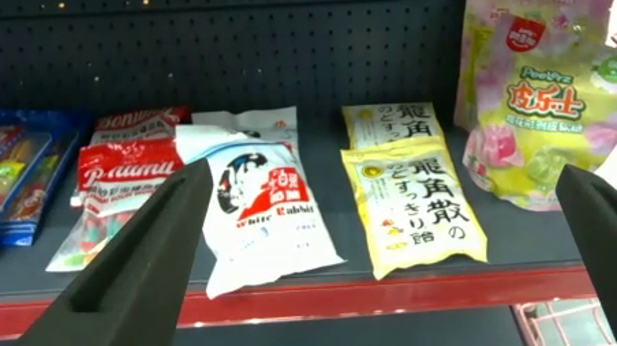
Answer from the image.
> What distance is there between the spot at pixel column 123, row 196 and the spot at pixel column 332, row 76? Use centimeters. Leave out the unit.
30.5
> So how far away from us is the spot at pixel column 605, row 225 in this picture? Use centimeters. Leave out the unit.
9.9
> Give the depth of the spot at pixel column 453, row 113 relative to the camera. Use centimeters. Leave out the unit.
62.2
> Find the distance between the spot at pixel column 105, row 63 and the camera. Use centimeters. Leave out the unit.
61.4
